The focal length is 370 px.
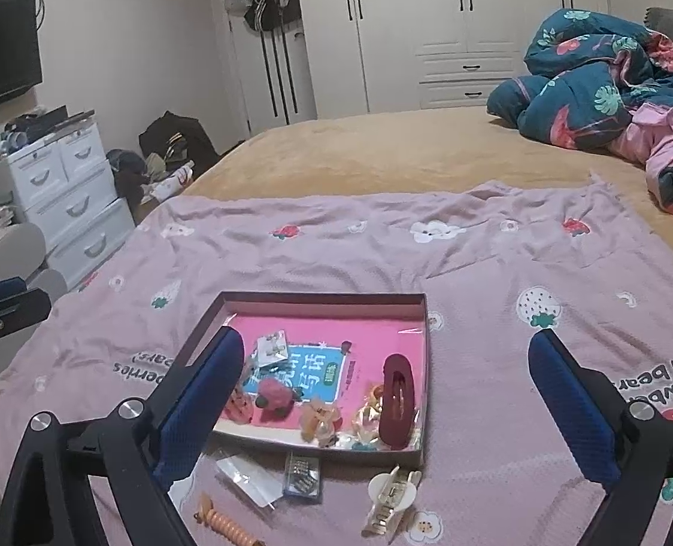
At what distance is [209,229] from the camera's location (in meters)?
0.79

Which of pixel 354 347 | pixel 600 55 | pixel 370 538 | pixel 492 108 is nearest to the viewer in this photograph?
pixel 370 538

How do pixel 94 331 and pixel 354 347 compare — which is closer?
pixel 354 347

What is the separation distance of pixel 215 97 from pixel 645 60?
10.543 ft

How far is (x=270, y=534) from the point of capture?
0.27 m

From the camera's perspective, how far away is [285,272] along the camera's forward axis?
607 millimetres

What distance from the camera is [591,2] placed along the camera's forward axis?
1654 mm

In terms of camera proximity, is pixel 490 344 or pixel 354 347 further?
pixel 354 347

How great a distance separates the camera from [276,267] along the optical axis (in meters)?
0.62

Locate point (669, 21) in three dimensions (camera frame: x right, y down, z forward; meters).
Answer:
(1.716, -1.290, 0.960)

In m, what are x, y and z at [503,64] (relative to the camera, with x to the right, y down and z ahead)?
(1.177, -1.502, 2.141)

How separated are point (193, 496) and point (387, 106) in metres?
2.69

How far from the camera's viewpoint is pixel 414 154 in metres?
1.06

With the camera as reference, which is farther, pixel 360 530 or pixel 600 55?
pixel 600 55

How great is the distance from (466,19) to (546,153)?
1.81 metres

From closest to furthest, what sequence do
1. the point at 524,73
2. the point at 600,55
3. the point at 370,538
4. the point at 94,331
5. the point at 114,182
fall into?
the point at 370,538 → the point at 94,331 → the point at 600,55 → the point at 114,182 → the point at 524,73

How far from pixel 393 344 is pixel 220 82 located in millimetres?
3367

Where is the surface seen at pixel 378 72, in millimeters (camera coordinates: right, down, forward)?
(271, -1446, 2368)

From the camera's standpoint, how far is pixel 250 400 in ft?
1.35

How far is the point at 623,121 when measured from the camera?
73.9 cm

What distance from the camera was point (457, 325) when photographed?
44.7 centimetres

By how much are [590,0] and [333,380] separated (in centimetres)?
305.6

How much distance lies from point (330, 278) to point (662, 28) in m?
2.17
